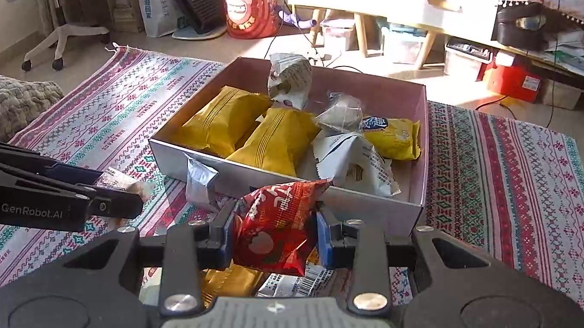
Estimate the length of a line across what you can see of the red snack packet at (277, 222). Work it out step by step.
True size ~ 3.6 cm
Opposite edges: (265, 272), (287, 183)
Apparent size = sqrt((287 - 265)**2 + (272 - 183)**2) = 92 px
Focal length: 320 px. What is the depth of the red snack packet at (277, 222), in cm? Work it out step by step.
Distance from the camera = focal length * true size / apparent size = 320 * 3.6 / 92 = 12.5 cm
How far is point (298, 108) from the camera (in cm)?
35.0
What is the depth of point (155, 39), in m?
1.500
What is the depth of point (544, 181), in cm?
27.4
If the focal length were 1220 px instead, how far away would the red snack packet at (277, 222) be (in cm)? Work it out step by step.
Distance from the camera = focal length * true size / apparent size = 1220 * 3.6 / 92 = 47.7 cm
